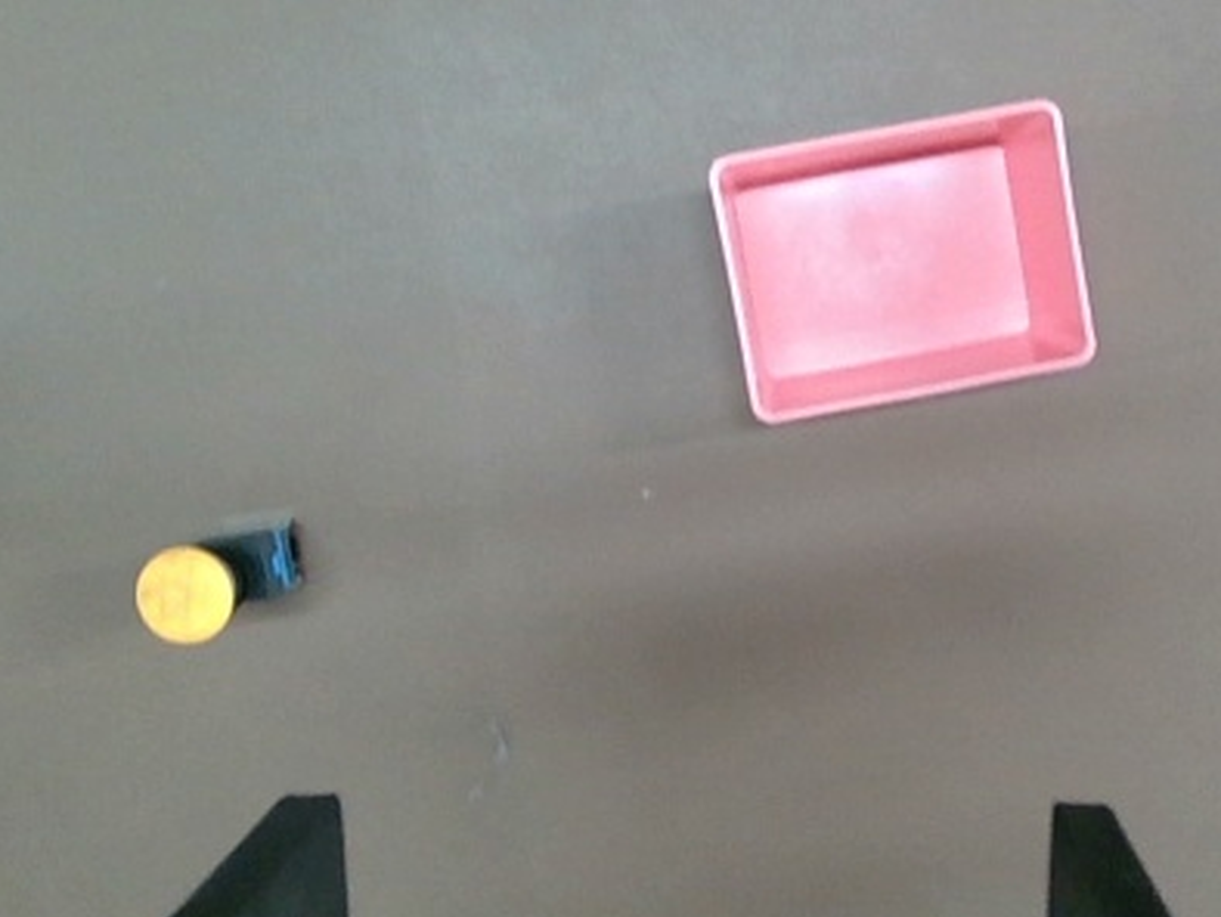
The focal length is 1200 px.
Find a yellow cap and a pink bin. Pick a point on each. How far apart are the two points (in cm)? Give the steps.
Yellow cap: pixel (184, 593), depth ≈ 47.7 cm
Pink bin: pixel (900, 255), depth ≈ 55.4 cm
Offset in the image plane ≈ 32.7 cm
Depth offset = 55.4 - 47.7 = 7.7 cm
Distance = sqrt(offset in the image plane^2 + depth offset^2) = sqrt(32.7^2 + 7.7^2) = 33.6 cm
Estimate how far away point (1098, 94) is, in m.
0.552
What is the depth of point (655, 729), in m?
0.575
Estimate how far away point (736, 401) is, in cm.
55.9
